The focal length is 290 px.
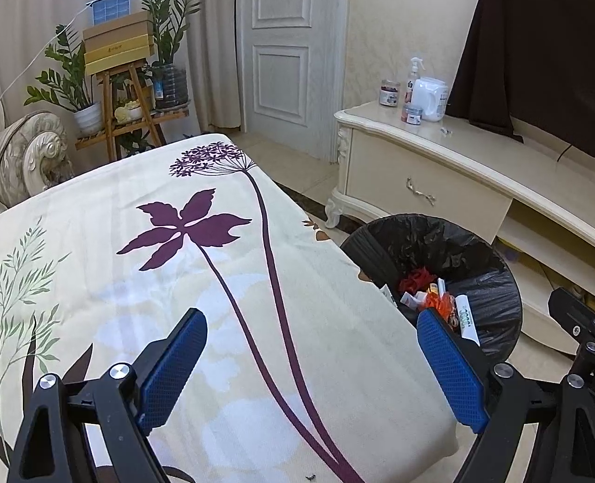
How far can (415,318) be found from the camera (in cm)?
35.7

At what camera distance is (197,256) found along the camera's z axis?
0.780ft

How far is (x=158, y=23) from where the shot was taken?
3.030ft

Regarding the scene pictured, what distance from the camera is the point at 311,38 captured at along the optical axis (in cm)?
134.4

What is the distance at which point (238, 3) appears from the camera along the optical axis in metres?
1.50

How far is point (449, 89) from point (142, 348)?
1.41m

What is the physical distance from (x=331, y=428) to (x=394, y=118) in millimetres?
995

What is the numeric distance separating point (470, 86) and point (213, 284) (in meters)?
1.22

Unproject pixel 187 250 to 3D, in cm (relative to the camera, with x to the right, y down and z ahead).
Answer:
(-9.8, 0.8, 24.3)

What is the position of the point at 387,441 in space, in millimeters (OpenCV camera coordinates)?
(48, 113, 126)

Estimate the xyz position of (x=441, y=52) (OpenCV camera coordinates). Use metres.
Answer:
(0.638, -0.851, 0.968)

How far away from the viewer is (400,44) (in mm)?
1082

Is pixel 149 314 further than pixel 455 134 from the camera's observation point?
No

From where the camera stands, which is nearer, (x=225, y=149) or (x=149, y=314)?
(x=149, y=314)

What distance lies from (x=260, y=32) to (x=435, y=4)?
1171 mm

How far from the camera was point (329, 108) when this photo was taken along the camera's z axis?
5.068ft

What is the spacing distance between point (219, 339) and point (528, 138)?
135.1cm

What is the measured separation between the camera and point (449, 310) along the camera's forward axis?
0.33 meters

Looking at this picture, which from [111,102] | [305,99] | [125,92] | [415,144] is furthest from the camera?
[305,99]

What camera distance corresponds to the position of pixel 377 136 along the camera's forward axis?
0.89 metres

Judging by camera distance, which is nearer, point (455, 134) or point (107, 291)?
point (107, 291)

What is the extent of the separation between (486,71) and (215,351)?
1.23 metres

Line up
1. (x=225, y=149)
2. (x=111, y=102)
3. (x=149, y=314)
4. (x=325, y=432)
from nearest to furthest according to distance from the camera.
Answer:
(x=325, y=432), (x=149, y=314), (x=225, y=149), (x=111, y=102)
